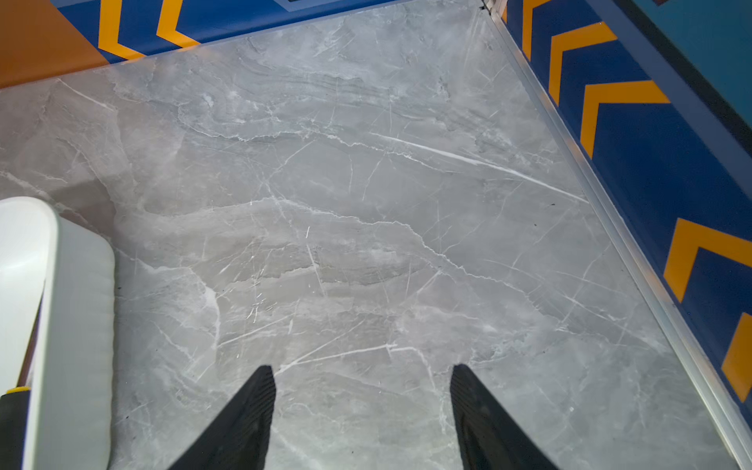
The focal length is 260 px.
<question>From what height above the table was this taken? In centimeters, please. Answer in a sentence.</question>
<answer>The camera is 24.3 cm above the table.</answer>
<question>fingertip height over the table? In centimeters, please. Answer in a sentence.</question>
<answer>To bring its tips level with the table, the hand must descend 13.7 cm.</answer>
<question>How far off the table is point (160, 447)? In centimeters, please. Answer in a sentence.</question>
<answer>Measured up from the table, point (160, 447) is at 0.0 cm.</answer>
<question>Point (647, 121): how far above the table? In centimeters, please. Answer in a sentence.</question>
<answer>Measured up from the table, point (647, 121) is at 2.5 cm.</answer>
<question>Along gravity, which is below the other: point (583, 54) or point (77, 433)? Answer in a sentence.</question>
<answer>The one that's lower is point (583, 54).</answer>
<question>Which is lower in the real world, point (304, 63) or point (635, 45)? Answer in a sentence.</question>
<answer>Of point (304, 63) and point (635, 45), point (304, 63) is lower.</answer>
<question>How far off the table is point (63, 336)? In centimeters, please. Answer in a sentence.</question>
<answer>Measured up from the table, point (63, 336) is at 5.4 cm.</answer>
